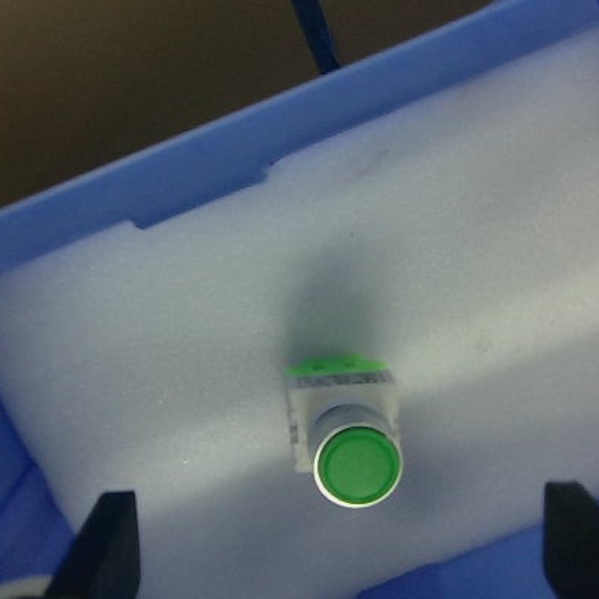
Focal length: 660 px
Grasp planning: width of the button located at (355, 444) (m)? 0.032
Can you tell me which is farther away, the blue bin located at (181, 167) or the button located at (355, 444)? button
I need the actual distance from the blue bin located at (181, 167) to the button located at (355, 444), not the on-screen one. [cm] 13.6
